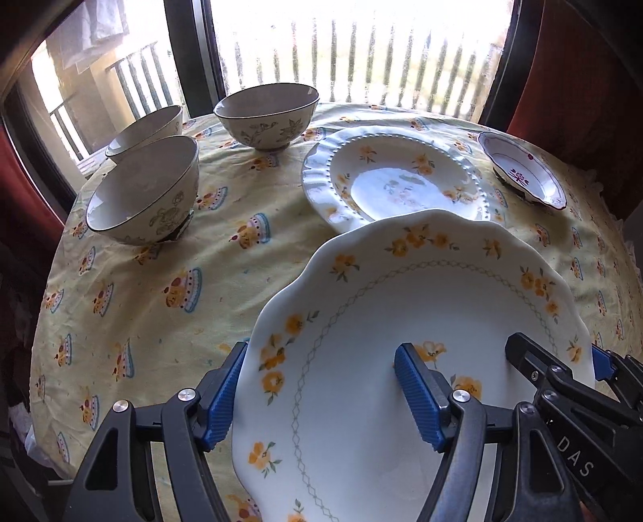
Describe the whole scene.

Several white bowls and plates with floral decoration are laid out on a patterned cloth in front of a bright window. Black gripper fingers with blue pads reach in from the bottom of the view, close to the largest plate. Dark red curtains hang at the sides, and a railing can be seen outside.

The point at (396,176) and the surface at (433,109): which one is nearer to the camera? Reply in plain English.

Between the surface at (433,109) and the point at (396,176), the nearer to the camera turns out to be the point at (396,176).

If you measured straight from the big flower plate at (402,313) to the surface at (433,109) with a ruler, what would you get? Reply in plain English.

The big flower plate at (402,313) and the surface at (433,109) are 233.7 centimeters apart.

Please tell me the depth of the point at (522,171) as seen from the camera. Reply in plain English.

The point at (522,171) lies at roughly 28.9 centimeters from the camera.

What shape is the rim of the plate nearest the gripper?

Rounded with a wavy, scalloped edge

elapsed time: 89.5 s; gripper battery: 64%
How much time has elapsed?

89.5 s

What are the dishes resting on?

They are on a table covered with a pale yellow patterned cloth.

